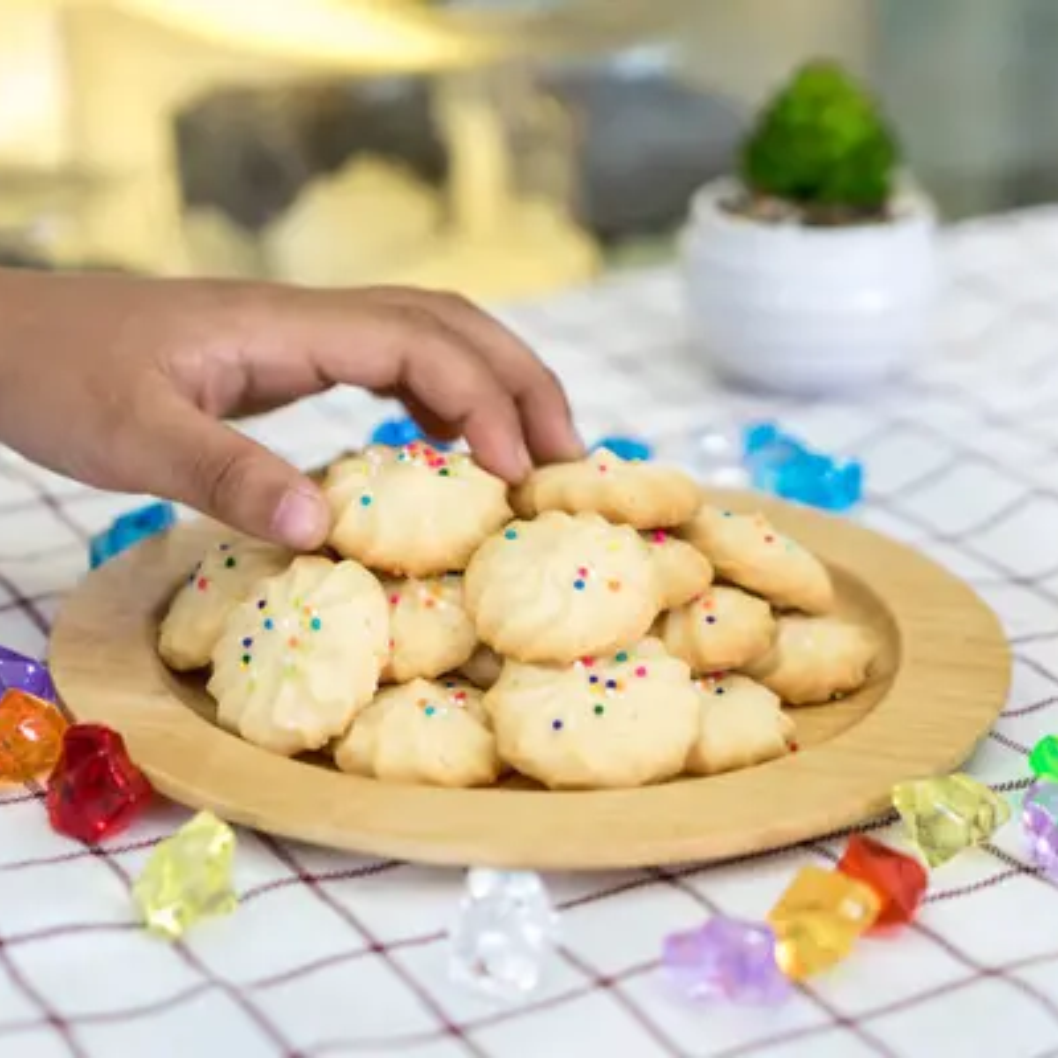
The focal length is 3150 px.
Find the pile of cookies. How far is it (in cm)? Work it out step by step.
Location: (519, 628)
Endpoints: (165, 622), (868, 638)
Size in the image = √((868 - 165)² + (638 - 622)²) = 703 px
True size ≈ 15.0 cm
Distance from the camera = focal length × true size / size in the image = 3150 × 15.0 / 703 = 67.2 cm
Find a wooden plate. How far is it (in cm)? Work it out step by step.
Location: (559, 826)
Endpoints: (75, 715), (995, 715)
Size in the image = 995 - 75 = 920 px
True size ≈ 19.1 cm
Distance from the camera = focal length × true size / size in the image = 3150 × 19.1 / 920 = 65.4 cm
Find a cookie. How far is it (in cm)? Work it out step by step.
Location: (596, 718)
Endpoints: (493, 723), (696, 712)
Size in the image = √((696 - 493)² + (723 - 712)²) = 203 px
True size ≈ 4.2 cm
Distance from the camera = focal length × true size / size in the image = 3150 × 4.2 / 203 = 65.2 cm
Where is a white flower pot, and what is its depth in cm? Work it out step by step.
Location: (808, 294)
Endpoints: (686, 292), (932, 297)
Size in the image = √((932 - 686)² + (297 - 292)²) = 246 px
True size ≈ 7.4 cm
Distance from the camera = focal length × true size / size in the image = 3150 × 7.4 / 246 = 94.8 cm
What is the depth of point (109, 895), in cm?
62.8
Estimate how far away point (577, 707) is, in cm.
64.5
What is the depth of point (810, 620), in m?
0.708
